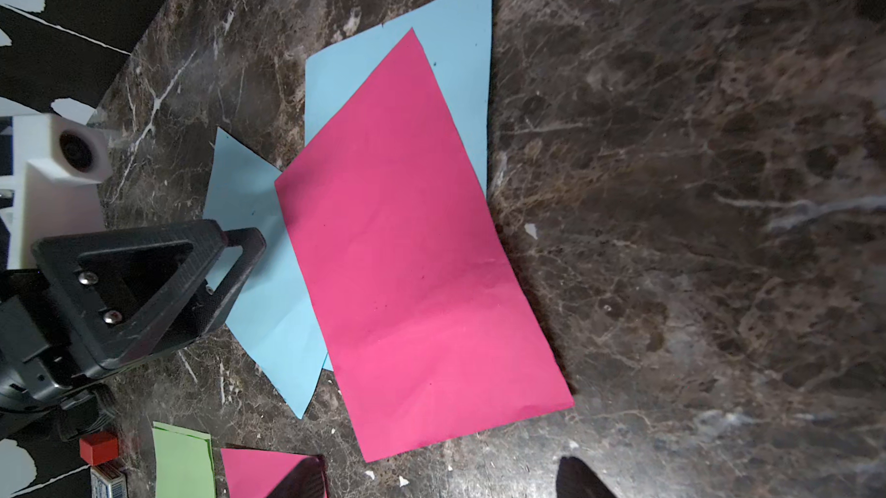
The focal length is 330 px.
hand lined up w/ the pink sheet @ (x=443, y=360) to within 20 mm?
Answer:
No.
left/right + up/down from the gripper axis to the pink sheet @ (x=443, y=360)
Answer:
Move 0.1 in to the right and 1.3 in down.
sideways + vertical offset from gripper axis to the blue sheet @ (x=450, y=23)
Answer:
To line the gripper up with the blue sheet @ (x=450, y=23) in its own frame, it should move 0.2 in to the right and 4.9 in up.
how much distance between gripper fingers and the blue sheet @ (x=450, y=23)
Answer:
Distance is 7.8 in.
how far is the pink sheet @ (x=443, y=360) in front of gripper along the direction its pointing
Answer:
Estimated 3.4 in.
